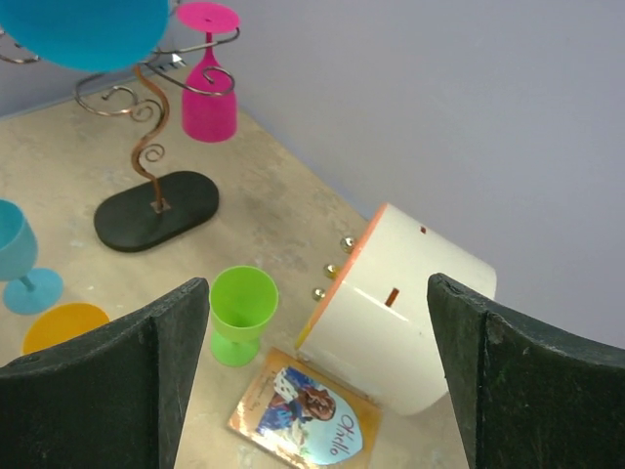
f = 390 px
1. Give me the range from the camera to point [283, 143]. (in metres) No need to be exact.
0.87 metres
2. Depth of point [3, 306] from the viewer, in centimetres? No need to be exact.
55 centimetres
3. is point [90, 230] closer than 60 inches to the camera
yes
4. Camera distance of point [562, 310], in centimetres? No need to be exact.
63 centimetres
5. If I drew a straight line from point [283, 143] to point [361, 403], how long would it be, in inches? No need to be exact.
22 inches
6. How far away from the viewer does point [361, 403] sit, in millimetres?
585 millimetres
